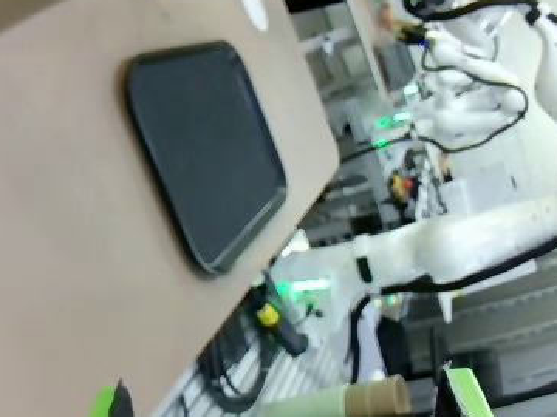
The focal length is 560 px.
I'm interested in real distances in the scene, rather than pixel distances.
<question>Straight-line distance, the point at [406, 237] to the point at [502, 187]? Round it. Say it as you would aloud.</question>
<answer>One hundred seventy centimetres</answer>
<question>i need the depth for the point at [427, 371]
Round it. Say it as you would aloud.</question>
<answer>Three hundred fifty-three centimetres</answer>
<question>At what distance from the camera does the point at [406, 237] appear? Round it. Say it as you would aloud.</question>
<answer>One hundred twelve centimetres</answer>
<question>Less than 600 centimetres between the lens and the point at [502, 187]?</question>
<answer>Yes</answer>
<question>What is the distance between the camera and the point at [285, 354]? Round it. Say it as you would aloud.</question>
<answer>One hundred eight centimetres</answer>
